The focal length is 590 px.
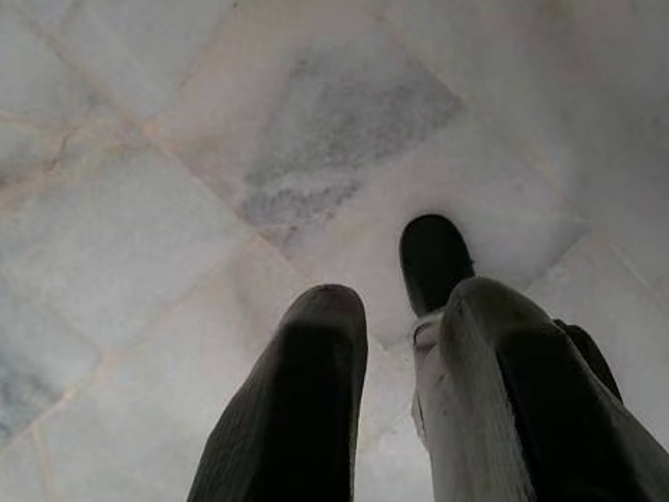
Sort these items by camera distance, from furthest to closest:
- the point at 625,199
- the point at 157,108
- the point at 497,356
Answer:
the point at 157,108
the point at 625,199
the point at 497,356

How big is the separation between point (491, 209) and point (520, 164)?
0.056 m

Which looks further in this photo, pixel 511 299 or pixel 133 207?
pixel 133 207

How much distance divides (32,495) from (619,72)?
0.843 meters

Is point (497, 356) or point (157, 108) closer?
point (497, 356)

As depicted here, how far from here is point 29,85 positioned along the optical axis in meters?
0.689

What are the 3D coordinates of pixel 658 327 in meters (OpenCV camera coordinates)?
(0.351, 0.083, 0.614)

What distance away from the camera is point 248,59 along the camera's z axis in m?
0.649

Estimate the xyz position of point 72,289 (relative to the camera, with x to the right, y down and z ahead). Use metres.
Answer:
(-0.309, 0.047, 0.702)

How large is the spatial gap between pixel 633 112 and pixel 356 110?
0.292 metres

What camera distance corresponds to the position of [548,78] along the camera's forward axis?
0.608 m

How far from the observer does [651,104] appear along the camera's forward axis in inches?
23.51

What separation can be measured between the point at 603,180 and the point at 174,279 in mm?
487

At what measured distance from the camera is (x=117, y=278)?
693 millimetres

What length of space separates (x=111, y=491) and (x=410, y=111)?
1.885ft

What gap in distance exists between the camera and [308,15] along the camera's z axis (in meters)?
0.636

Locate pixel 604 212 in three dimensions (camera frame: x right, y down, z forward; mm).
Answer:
(288, -41, 611)

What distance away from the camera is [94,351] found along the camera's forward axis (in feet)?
2.314

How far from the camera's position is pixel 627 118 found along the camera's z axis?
0.601 meters

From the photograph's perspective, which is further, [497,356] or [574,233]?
[574,233]

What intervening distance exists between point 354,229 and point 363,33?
210 mm

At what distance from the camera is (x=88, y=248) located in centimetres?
69.5

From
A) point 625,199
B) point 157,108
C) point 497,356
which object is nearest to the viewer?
point 497,356
